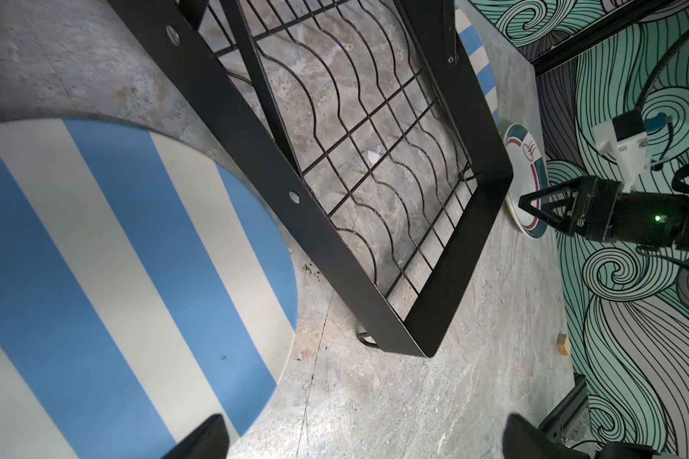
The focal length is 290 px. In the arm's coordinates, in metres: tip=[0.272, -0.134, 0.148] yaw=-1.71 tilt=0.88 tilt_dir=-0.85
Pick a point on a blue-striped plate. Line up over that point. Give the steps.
Blue-striped plate: at (130, 284)
Where the gripper would land: (239, 368)
Error right in the picture ≈ -0.065 m
Error up in the picture ≈ 0.051 m
Picture right, in the arm's axes = (cos(yaw), sin(yaw)) = (cos(-1.71), sin(-1.71)) = (-0.139, -0.990)
Picture up, in the arm's axes = (-sin(yaw), cos(yaw)) = (0.990, -0.139)
Move = error right × picture right + error up × picture up = -0.065 × (-0.139, -0.990) + 0.051 × (0.990, -0.139) = (0.060, 0.057) m
Goal = tip + move = (0.272, -0.134) + (0.060, 0.057) = (0.332, -0.077) m
Distance to move = √(0.060² + 0.057²) = 0.083 m
Lined up before moving (within 0.02 m)? 0.083 ≥ 0.02, so no
